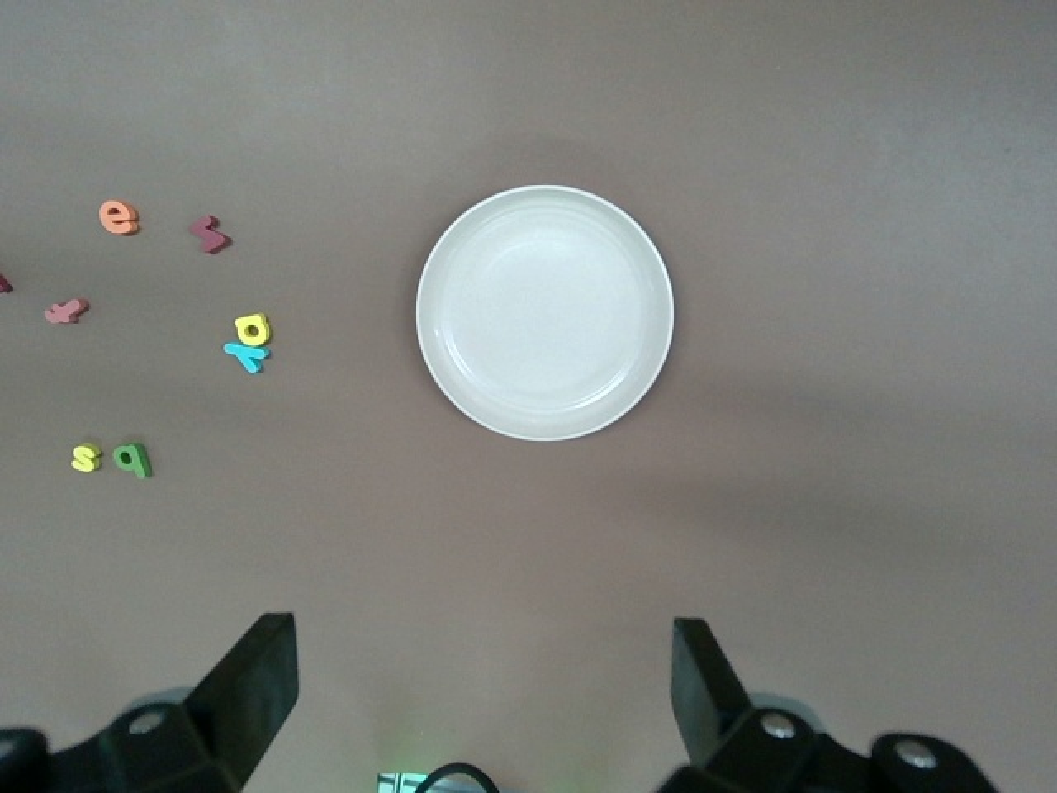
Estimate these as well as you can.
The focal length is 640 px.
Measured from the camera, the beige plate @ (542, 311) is 51.3 cm away.
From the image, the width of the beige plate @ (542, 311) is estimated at 20.0 cm.
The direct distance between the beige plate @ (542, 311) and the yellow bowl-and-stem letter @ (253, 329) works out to 24.3 cm.
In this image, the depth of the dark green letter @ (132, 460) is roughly 56.5 cm.
